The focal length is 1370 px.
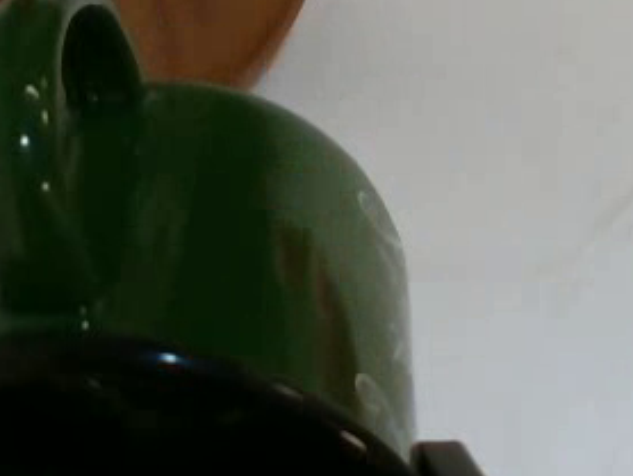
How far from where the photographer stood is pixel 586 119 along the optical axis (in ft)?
1.33

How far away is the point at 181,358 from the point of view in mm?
139

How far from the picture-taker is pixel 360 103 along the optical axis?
1.341 ft

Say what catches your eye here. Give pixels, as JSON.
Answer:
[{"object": "green mug", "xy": [181, 308]}]

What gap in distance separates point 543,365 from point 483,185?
5.4 cm

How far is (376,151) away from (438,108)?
2.2cm

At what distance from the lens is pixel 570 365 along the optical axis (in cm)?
38.9

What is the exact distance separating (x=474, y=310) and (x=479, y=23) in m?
0.09

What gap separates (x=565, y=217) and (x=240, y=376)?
270 mm

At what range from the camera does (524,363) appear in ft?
1.28

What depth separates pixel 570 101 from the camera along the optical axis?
1.335ft

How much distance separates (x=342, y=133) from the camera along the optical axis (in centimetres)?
40.7

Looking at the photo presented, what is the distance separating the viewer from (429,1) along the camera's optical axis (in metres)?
0.42

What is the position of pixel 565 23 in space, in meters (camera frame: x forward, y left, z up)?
(0.412, -0.071, 0.062)

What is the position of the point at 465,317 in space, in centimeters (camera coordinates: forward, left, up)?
(39.3, -4.1, -2.2)
